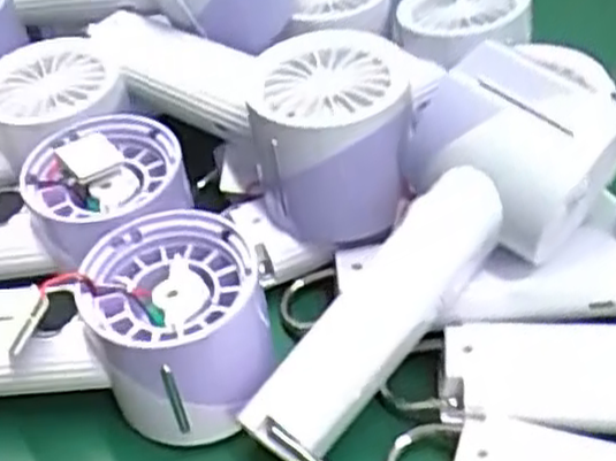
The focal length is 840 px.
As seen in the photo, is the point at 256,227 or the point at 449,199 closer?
the point at 449,199

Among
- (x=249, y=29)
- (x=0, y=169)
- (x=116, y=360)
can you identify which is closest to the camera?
(x=116, y=360)

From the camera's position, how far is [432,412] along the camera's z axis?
0.313 m

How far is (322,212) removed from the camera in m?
0.339

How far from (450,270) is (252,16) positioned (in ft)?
0.766

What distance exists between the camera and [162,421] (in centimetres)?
29.1

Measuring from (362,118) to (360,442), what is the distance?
0.117 metres

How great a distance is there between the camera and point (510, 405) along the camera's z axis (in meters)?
0.300

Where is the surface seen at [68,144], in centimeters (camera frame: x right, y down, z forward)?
(-9.4, -3.4, 32.6)

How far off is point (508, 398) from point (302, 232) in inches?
4.11

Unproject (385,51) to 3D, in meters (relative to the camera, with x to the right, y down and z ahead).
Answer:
(0.031, -0.072, 0.343)

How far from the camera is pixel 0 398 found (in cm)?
29.9

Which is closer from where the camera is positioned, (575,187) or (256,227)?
(575,187)

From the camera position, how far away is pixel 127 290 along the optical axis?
0.963 ft

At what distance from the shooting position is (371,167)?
32.7cm

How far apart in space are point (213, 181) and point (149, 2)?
90mm

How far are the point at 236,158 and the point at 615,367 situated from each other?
0.557 ft

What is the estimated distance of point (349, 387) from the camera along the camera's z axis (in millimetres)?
285

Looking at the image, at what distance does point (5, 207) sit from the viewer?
1.100 feet

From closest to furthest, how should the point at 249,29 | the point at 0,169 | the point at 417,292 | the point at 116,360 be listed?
the point at 116,360, the point at 417,292, the point at 0,169, the point at 249,29

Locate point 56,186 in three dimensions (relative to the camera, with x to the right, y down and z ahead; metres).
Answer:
(-0.098, -0.017, 0.324)

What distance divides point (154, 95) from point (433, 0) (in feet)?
0.533

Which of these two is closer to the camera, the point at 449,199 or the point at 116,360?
the point at 116,360
